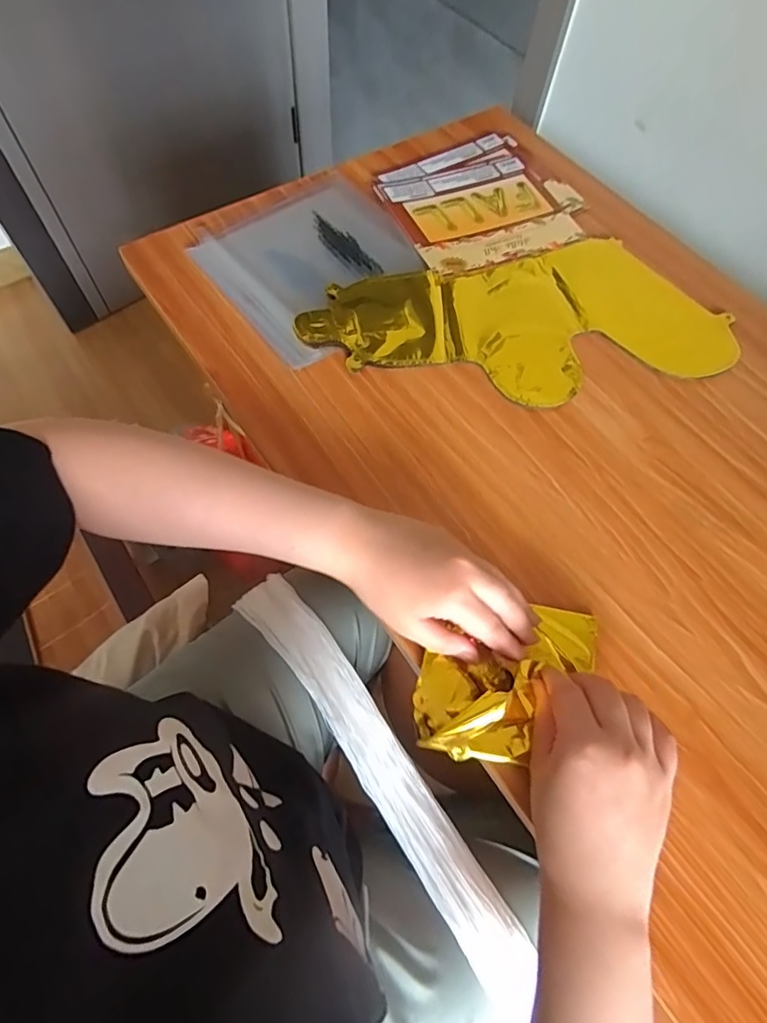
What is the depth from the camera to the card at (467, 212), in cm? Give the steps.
Opposite edges: (419, 256), (582, 197)
Physical size parallel to the image plane ≈ 20.6 cm
Apparent size = √((582 - 419)² + (256 - 197)²) = 173 px
Focal length ≈ 510 px
Distance from the camera = focal length × physical size / apparent size = 510 × 20.6 / 173 = 60.7 cm
